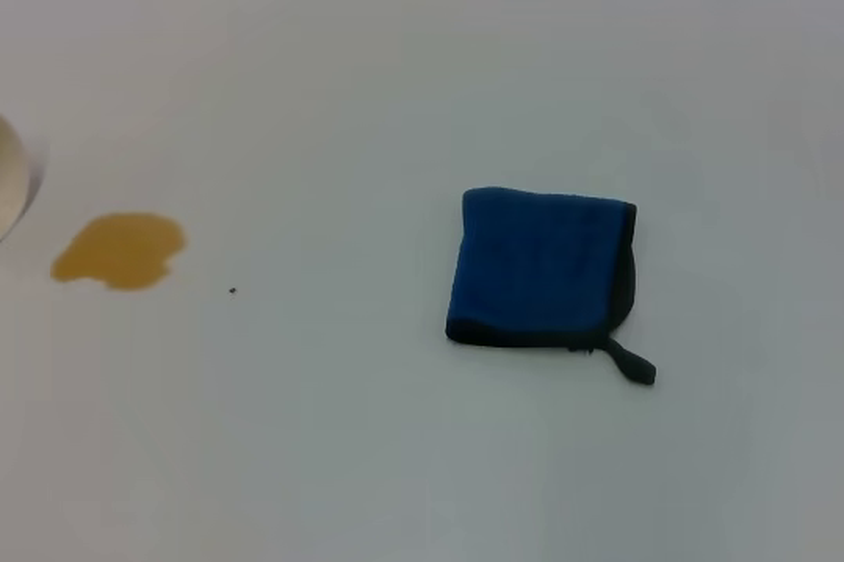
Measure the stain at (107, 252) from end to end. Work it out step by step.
Real span ≈ 7.1 cm
Edges: (64, 252), (180, 252)
Span in the image = 180 − 64 = 116 px
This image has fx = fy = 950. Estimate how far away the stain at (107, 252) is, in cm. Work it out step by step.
Depth = focal length × real span / span in the image = 950 × 7.1 / 116 = 58.1 cm
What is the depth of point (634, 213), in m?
0.60
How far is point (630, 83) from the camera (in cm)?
68.2
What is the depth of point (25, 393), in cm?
54.7
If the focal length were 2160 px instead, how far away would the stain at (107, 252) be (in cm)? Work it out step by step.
Depth = focal length × real span / span in the image = 2160 × 7.1 / 116 = 132.2 cm
